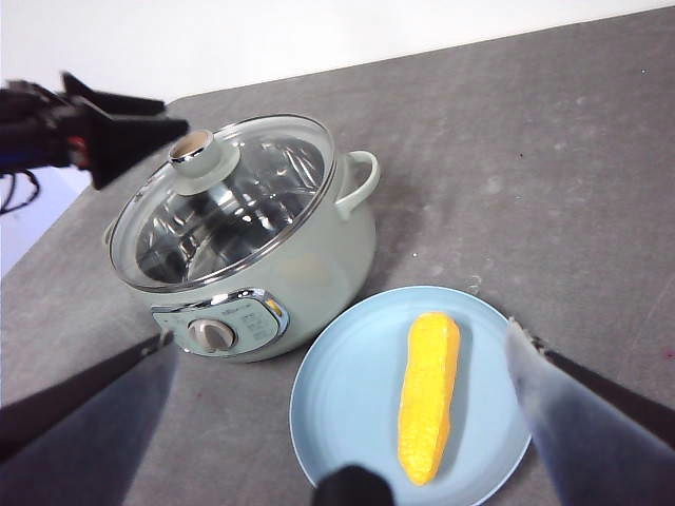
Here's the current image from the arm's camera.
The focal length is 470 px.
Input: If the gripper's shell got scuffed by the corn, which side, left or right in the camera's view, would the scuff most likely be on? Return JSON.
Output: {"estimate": "right"}
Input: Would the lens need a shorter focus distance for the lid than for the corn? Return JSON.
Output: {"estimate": "no"}
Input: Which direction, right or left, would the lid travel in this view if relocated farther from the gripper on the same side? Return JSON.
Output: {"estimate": "left"}
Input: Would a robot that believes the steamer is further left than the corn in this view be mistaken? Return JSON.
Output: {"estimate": "no"}
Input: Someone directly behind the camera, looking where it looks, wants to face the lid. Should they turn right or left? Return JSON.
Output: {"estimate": "left"}
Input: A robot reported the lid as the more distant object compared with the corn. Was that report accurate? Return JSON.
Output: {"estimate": "yes"}
